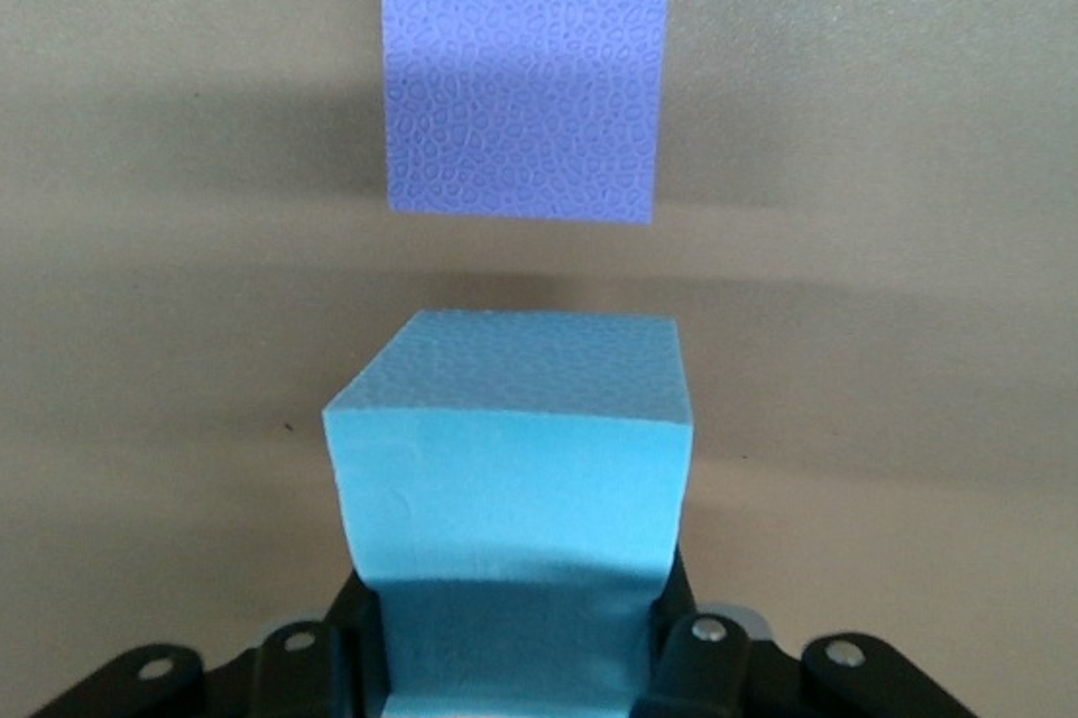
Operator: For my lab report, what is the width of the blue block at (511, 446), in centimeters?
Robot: About 5.5 cm, judging by the image.
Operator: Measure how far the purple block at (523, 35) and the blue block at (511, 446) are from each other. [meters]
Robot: I'd say 0.085 m.
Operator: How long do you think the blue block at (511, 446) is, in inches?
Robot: Best guess, 3.0 in.
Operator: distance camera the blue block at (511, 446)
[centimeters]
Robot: The blue block at (511, 446) sits about 11.7 cm away.
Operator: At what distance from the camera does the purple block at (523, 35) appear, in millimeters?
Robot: It's 153 mm away.
